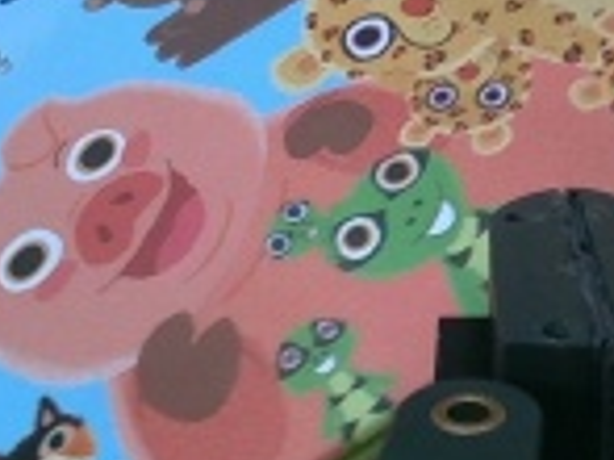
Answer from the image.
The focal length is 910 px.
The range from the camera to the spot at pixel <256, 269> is 0.11m.
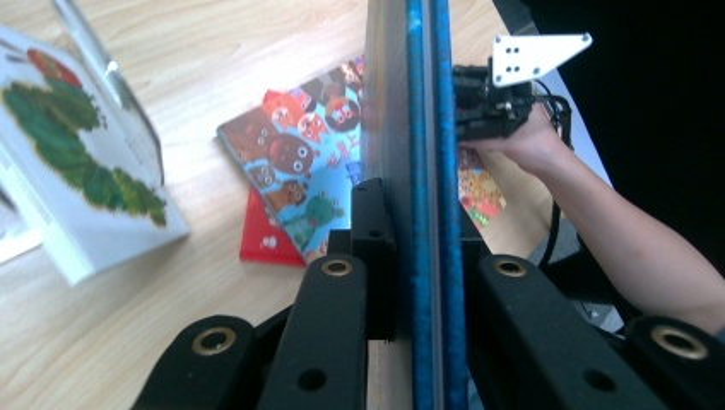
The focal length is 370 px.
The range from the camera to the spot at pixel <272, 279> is 0.37m.
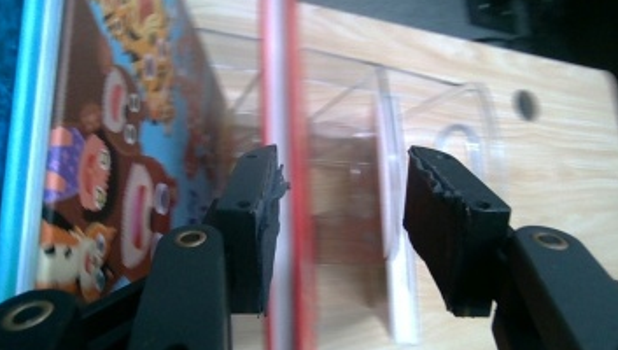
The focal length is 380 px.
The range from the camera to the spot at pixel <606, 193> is 0.60m.
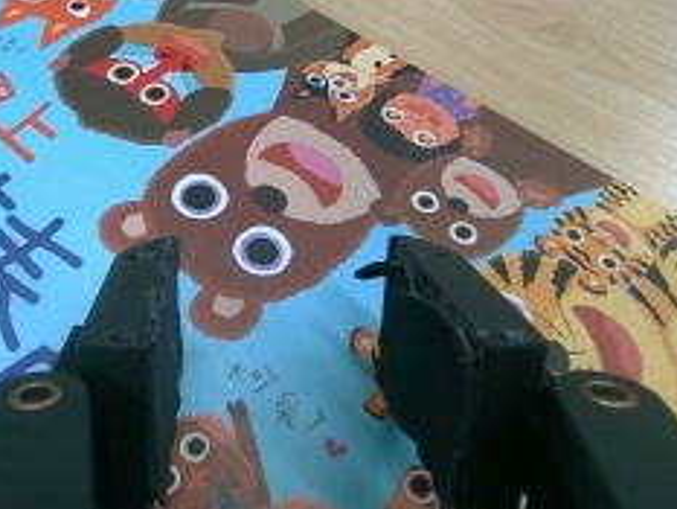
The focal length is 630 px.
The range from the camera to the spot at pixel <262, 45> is 0.15m.
